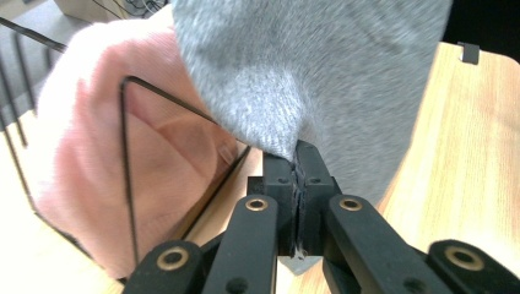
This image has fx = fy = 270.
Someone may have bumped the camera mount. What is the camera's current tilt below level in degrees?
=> 56
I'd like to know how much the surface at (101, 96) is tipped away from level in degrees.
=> 83
